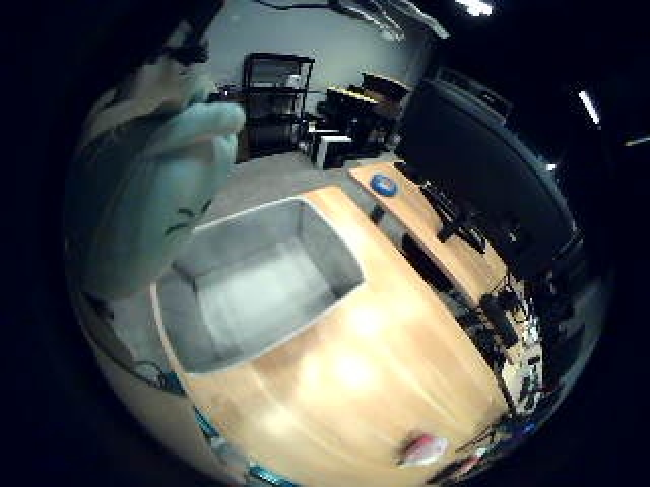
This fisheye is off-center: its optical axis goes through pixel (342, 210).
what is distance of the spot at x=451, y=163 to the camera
Around 18.8 inches.

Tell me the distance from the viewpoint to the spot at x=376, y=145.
Around 114.0 inches.

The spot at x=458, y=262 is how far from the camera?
Around 18.9 inches.

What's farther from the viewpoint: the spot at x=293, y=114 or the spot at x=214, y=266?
The spot at x=293, y=114.

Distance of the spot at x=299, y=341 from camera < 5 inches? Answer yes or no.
No.

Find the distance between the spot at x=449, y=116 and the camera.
Around 16.1 inches.

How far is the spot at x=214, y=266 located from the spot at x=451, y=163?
Around 33.0 inches.

